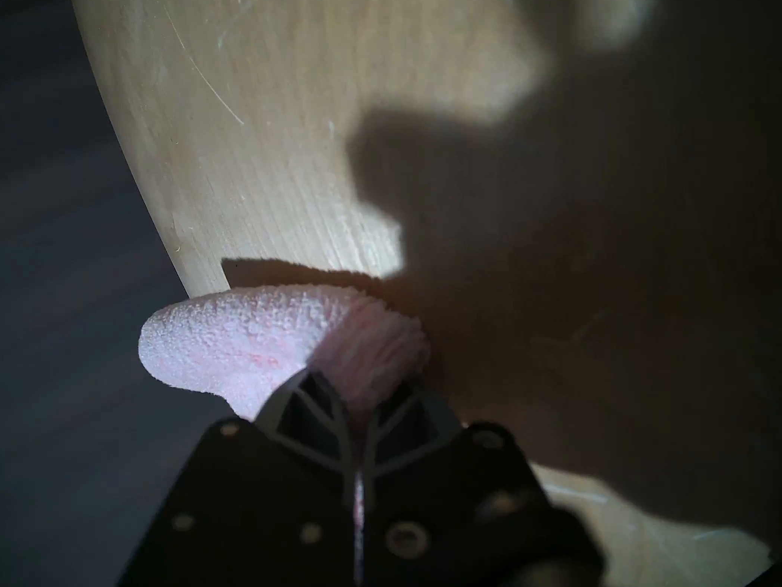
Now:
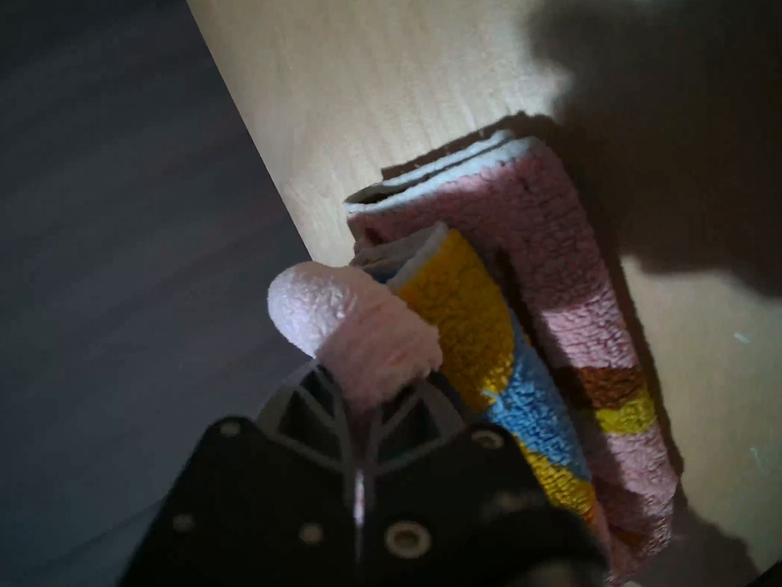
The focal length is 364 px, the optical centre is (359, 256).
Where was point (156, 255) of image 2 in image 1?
[114, 371]
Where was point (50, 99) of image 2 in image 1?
[15, 223]
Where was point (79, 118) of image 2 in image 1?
[44, 242]
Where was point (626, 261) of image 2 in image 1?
out of view
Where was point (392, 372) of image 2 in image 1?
moved
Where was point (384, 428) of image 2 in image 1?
on the gripper
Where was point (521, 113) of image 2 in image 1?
hidden
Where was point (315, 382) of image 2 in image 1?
on the gripper
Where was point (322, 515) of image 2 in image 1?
on the gripper
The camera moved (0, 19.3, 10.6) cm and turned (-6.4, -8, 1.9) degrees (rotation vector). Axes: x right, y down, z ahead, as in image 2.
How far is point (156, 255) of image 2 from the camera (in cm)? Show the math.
In image 1: (114, 371)
Lens distortion: too large to triangulate
Depth by eye ~ 77.0 cm
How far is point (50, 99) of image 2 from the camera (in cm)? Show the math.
In image 1: (15, 223)
Lens distortion: too large to triangulate
Depth by eye ~ 63.1 cm
